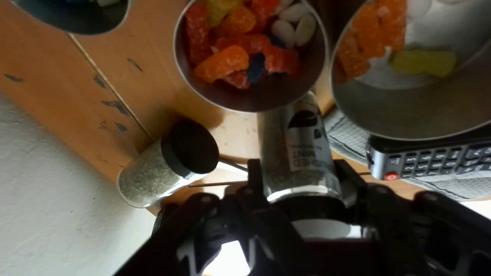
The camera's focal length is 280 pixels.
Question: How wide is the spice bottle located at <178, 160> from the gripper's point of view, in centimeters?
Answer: 4.0 centimeters

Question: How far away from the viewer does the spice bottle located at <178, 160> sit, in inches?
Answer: 7.7 inches

